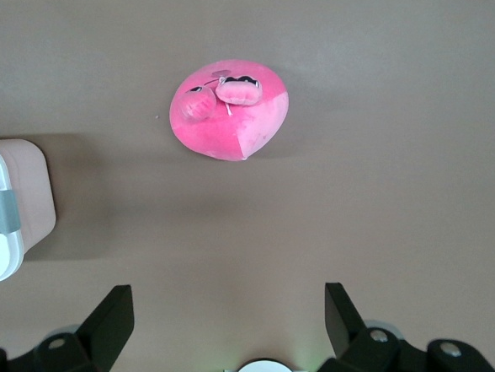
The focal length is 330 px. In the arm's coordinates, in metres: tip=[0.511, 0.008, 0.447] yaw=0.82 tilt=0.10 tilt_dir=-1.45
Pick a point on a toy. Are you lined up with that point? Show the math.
Toy: pixel (229, 106)
Spot straight below the gripper: (259, 156)
Gap right in the picture: about -0.034 m
Gap up in the picture: about 0.090 m
Picture right, in the arm's axes = (cos(yaw), sin(yaw)) = (cos(0.82), sin(0.82)) = (0.682, 0.731)
Picture up, in the arm's axes = (-sin(yaw), cos(yaw)) = (-0.731, 0.682)
Move = gap right * picture right + gap up * picture up = -0.034 * (0.682, 0.731) + 0.090 * (-0.731, 0.682) = (-0.089, 0.037) m
Target = tip + move = (0.511, 0.008) + (-0.089, 0.037) = (0.422, 0.045) m
Distance to move = sqrt((-0.089)^2 + 0.037^2) = 0.096 m
Lined up (within 0.02 m)? 0.096 >= 0.02, so no
